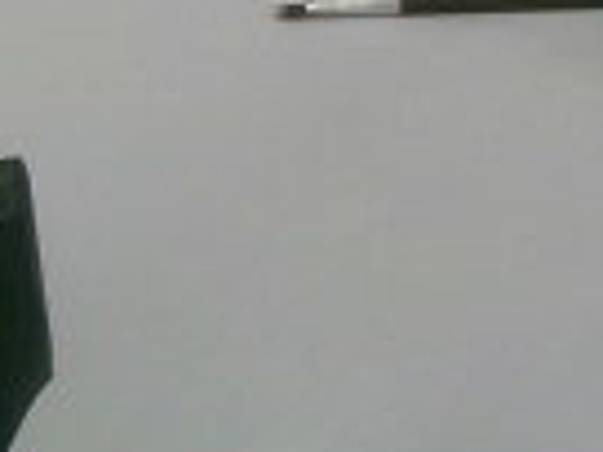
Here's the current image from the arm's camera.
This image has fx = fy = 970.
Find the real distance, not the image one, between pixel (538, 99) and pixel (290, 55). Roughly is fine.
97 mm
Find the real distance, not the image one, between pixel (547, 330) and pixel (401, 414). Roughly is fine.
47 mm
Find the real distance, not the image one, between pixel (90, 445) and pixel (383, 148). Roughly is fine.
142 mm
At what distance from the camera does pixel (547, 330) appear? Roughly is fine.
241 mm
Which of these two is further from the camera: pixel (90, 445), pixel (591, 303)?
pixel (591, 303)
